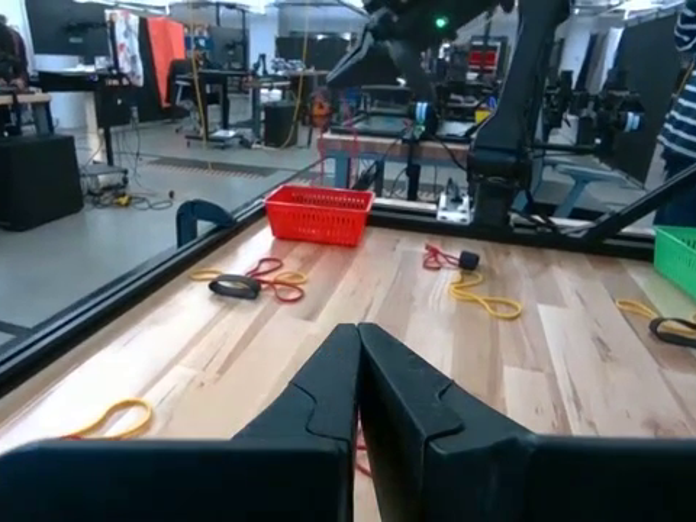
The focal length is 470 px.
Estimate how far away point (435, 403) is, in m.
0.067
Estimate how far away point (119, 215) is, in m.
3.547
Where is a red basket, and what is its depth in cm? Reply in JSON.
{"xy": [316, 215], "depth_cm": 65.5}
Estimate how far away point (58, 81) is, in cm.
351.2
